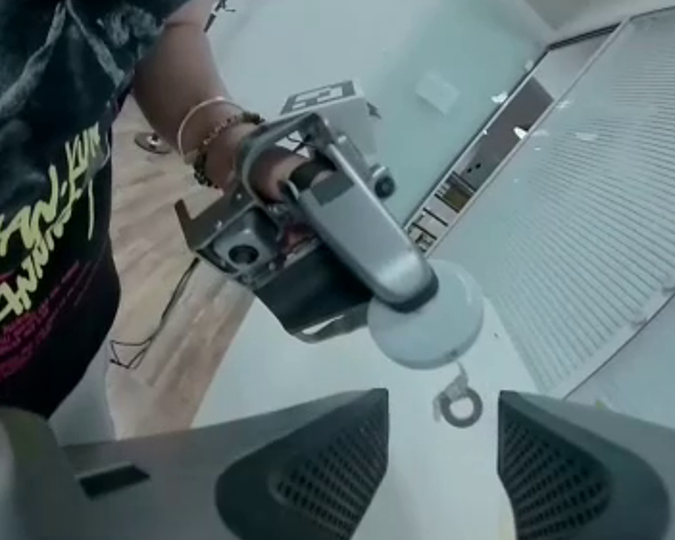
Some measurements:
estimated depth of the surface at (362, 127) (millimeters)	192
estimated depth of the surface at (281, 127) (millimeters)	174
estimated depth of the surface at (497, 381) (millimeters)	483
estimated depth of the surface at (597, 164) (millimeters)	634
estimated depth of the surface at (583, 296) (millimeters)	515
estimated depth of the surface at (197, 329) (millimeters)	1183
